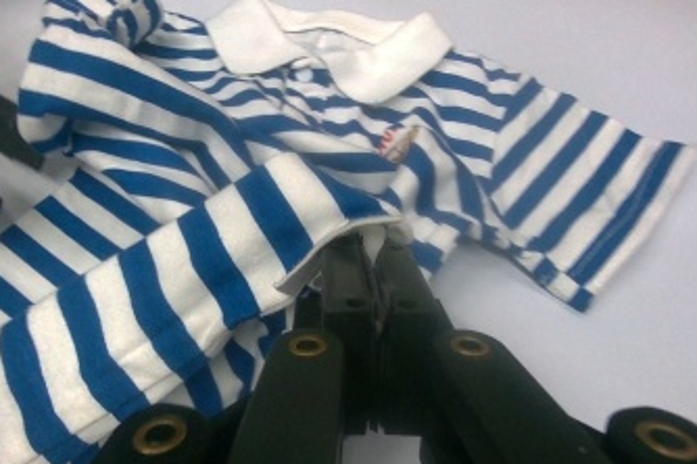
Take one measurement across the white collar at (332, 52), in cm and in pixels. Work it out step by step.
True size ≈ 12.4 cm
Edges: (216, 44), (438, 61)
Size in pixels = √((438 − 216)² + (61 − 44)²) = 223 px
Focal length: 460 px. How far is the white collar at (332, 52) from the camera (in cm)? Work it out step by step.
Depth = focal length × true size / size in pixels = 460 × 12.4 / 223 = 25.6 cm
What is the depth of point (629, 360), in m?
0.168
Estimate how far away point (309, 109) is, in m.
0.228
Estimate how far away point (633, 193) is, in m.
0.207
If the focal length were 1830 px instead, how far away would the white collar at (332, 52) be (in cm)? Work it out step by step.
Depth = focal length × true size / size in pixels = 1830 × 12.4 / 223 = 101.8 cm
